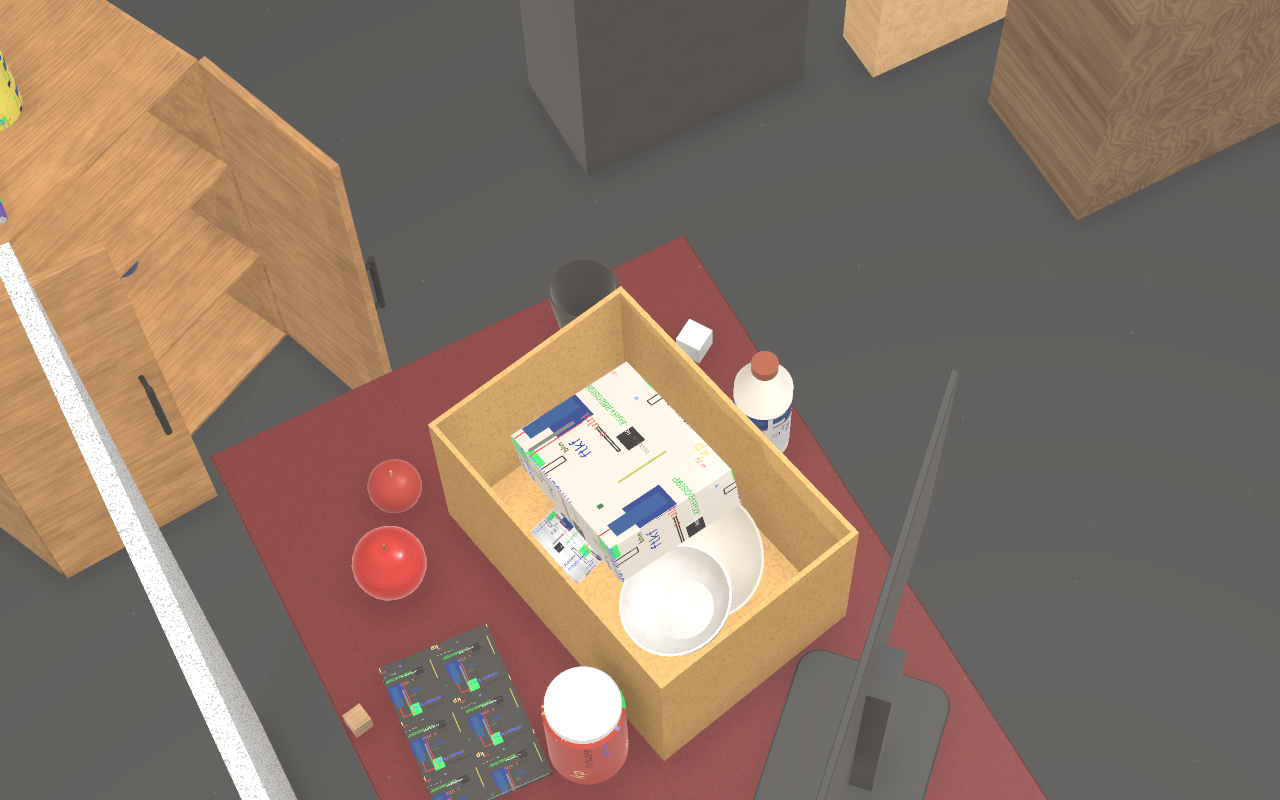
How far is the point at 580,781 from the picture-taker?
2.30 meters

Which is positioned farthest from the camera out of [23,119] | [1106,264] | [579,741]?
[1106,264]

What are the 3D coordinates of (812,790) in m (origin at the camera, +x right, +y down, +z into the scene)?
(0.182, 0.411, 2.293)

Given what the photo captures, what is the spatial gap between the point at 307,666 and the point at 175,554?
28.3 centimetres

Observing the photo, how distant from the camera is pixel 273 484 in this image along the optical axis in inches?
97.88

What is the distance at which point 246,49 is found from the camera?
377.6 centimetres

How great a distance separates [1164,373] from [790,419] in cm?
119.3

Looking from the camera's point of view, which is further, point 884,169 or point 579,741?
point 884,169

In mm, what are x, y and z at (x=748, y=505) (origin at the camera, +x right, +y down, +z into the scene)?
(121, 117, 2422)

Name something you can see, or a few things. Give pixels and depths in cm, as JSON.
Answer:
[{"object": "cube", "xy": [695, 340], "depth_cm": 252.6}, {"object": "bottle", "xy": [766, 396], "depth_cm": 236.7}]

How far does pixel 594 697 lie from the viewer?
7.250ft

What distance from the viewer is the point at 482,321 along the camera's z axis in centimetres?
351.1

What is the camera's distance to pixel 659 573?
91.07 inches

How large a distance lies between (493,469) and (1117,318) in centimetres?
141.1

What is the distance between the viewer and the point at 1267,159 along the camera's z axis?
362.2 cm

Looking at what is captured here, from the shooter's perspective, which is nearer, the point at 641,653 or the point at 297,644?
the point at 641,653

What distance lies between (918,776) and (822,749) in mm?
104

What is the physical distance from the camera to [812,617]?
90.97 inches
